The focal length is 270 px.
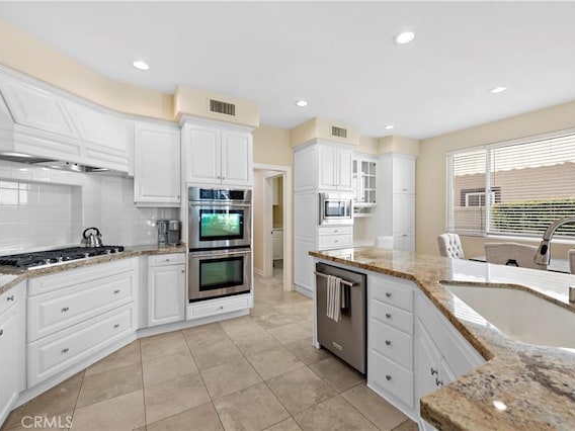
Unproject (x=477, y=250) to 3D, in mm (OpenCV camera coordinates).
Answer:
(3224, 594, 4536)

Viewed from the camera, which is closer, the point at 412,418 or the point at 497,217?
the point at 412,418

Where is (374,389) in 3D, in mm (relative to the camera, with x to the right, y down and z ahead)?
(650, 1305, 2006)

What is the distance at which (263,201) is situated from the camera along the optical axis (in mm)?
5371

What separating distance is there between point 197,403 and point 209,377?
294 millimetres

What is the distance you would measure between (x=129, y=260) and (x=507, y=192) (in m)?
5.34

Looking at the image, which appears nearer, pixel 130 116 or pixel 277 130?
pixel 130 116

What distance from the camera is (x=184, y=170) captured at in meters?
3.16

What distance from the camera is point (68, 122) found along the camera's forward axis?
8.07 feet

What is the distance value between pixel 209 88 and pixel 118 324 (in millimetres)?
2703

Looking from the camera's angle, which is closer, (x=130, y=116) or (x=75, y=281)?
(x=75, y=281)

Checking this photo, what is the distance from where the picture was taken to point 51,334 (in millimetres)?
2052

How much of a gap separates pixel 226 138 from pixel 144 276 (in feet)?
6.14

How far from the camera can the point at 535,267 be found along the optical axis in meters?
2.96

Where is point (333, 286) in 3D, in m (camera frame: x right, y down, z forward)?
(0.39, 0.60, 2.25)

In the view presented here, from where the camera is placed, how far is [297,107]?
3.72 m

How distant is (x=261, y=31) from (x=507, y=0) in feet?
5.79

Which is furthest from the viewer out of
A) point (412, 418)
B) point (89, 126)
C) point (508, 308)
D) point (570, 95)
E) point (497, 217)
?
point (497, 217)

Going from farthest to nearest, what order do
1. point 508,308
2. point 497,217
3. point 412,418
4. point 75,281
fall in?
point 497,217
point 75,281
point 412,418
point 508,308

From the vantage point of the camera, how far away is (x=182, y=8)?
1.93 metres

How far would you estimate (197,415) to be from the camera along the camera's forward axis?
5.82ft

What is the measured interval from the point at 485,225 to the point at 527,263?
170 cm

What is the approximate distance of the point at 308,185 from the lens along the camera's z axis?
4328 millimetres
